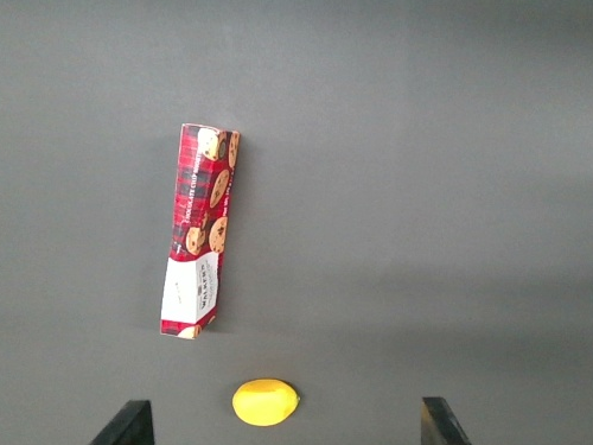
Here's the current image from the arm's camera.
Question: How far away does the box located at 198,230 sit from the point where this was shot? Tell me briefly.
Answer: 49.5 cm.

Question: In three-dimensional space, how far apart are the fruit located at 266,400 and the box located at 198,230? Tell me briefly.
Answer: Close to 22.9 cm.

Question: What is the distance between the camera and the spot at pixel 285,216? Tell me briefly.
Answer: 56.0 cm, roughly.

